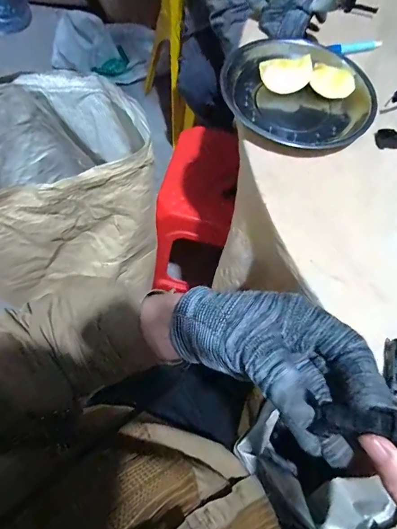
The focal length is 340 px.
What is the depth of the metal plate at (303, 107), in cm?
42.2
